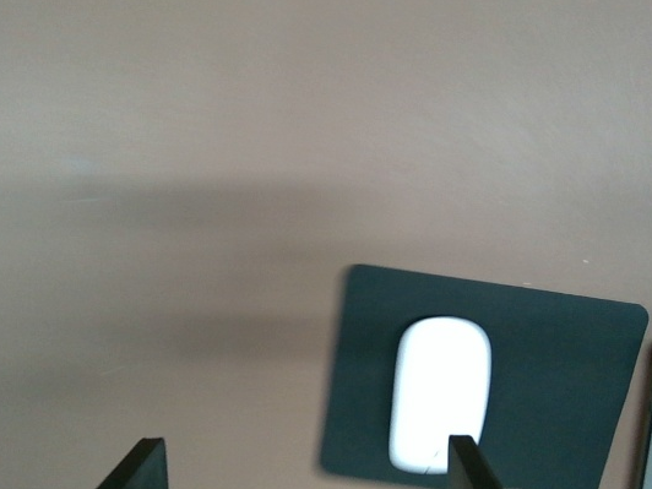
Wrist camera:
Input: Distance of point (90, 378) relative to point (16, 423) in m? A rough figure will do. Reply in plain English.
Output: The Euclidean distance from point (16, 423) to point (90, 378) measures 0.07m.
Input: Determine whether point (507, 375) is located at a distance greater than 0.1m from the camera. (Y/N)
Output: Y
Input: camera to the mouse distance pls
(in m) A rough figure will do. Reply in plain English.
Output: The estimated depth of the mouse from the camera is 0.30m.
